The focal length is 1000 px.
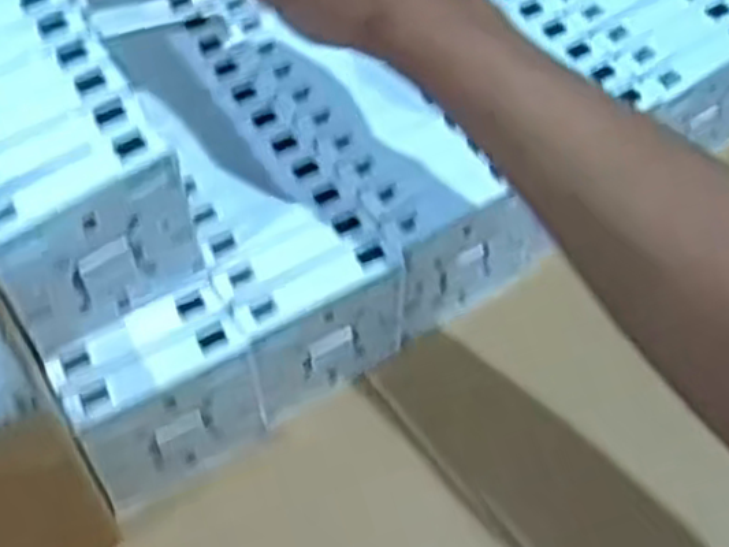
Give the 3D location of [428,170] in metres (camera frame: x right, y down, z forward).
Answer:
(0.033, -0.053, 0.515)

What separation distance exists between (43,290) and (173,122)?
0.503ft

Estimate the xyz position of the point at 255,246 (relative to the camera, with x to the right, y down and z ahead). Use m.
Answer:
(-0.054, -0.013, 0.489)

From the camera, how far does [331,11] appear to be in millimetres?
425

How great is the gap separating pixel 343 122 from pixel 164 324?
0.155 meters

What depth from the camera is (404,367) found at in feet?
1.789

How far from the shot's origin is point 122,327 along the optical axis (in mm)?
458

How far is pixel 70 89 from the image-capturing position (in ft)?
1.401

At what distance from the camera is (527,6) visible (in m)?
0.588

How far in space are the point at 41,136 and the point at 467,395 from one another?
9.95 inches

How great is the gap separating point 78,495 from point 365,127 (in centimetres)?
24.0

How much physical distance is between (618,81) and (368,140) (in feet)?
0.463

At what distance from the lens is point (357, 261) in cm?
48.0

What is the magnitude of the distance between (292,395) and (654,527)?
0.191 metres

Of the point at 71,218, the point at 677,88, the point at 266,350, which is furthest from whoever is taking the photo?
the point at 677,88

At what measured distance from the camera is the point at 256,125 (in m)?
0.534

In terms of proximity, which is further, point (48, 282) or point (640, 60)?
point (640, 60)

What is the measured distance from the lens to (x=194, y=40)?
0.570m

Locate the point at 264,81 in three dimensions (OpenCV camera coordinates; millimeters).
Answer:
(-56, -108, 556)

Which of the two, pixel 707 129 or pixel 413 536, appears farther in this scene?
pixel 707 129

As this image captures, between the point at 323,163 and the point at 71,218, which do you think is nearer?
the point at 71,218

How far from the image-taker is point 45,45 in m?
0.443

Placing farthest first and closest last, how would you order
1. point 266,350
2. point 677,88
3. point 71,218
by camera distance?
1. point 677,88
2. point 266,350
3. point 71,218
